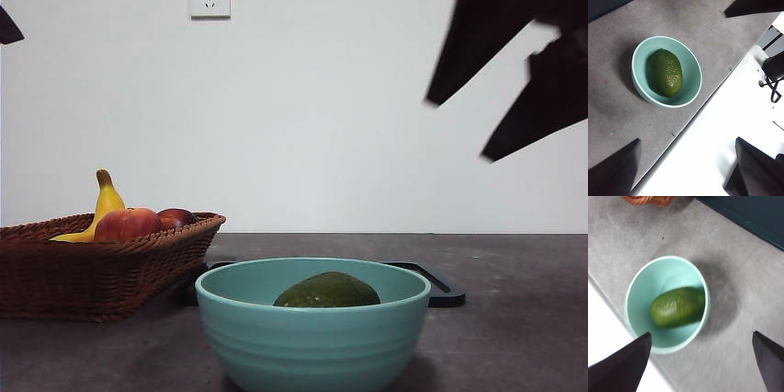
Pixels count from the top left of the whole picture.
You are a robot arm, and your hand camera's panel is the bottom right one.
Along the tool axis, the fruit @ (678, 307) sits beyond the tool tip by 10.6 centimeters.
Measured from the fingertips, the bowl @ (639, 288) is 17.0 centimeters away.
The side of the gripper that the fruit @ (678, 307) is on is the left.
